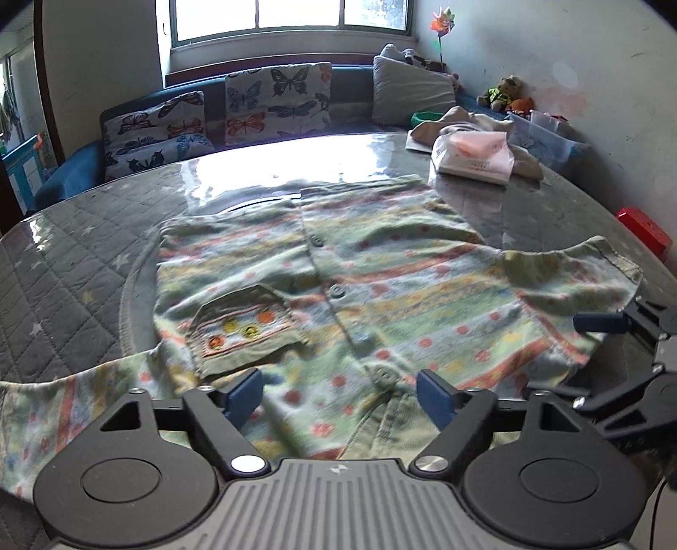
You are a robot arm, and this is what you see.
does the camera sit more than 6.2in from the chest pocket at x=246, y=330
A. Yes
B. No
A
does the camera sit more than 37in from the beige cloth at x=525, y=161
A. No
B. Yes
A
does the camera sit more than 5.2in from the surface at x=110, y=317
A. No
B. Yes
B
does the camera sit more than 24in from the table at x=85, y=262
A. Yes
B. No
B
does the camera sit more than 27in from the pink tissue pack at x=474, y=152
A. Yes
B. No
B
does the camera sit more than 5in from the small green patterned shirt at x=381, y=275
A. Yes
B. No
A
